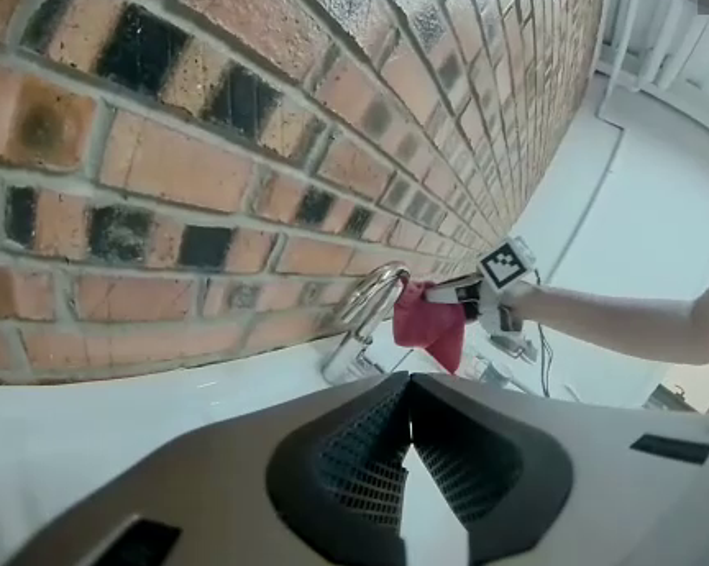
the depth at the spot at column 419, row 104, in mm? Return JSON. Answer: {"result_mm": 255}
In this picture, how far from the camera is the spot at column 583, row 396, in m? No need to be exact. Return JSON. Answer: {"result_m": 1.14}
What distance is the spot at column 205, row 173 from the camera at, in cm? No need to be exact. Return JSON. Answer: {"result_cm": 18}
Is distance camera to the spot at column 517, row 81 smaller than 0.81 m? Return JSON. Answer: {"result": true}
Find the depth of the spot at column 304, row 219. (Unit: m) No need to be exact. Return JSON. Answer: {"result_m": 0.27}
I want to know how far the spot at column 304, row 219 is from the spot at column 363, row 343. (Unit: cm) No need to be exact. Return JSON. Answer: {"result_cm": 24}
